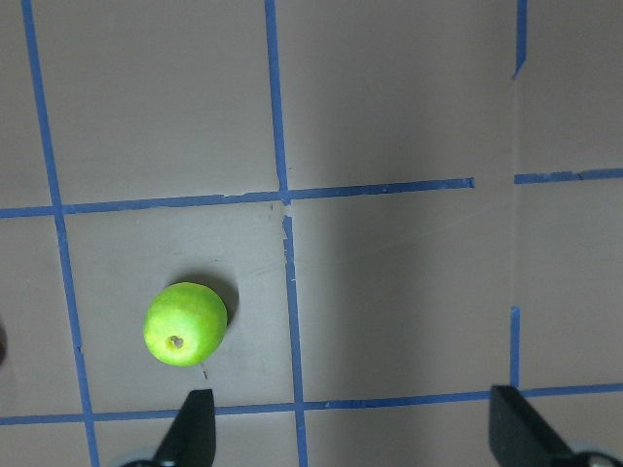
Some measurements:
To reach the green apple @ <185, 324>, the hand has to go left.
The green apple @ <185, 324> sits 421 millimeters from the camera.
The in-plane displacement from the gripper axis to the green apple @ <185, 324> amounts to 135 millimeters to the left and 55 millimeters down.
